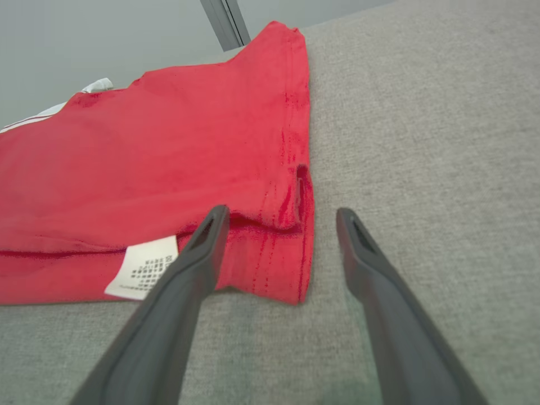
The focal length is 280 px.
Please determine how far apart the spot at pixel 383,283 and the spot at pixel 286,359 are. Report lengths in millimetres. Roughly is fine. Format: JSON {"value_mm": 53}
How far off is the spot at pixel 29,229 from whoever took this picture (millimetres)? Roughly is fine. Format: JSON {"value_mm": 173}
Can you tell how far the spot at pixel 383,283 is from the camera (millimetres)? Roughly is fine. Format: JSON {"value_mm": 74}
From this vantage point, how far off is the spot at pixel 60,330 (millimetres)? Roughly is fine. Format: JSON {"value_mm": 141}
What is the depth value of the spot at pixel 286,359 (millimetres)? Roughly is fine. Format: JSON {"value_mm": 103}
The spot at pixel 109,43 nearer to the lens than the spot at pixel 15,318? Format: JSON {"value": false}
How much distance separates the camera from the spot at pixel 134,297 (millimetres)? Roughly is fine. Format: JSON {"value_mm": 129}
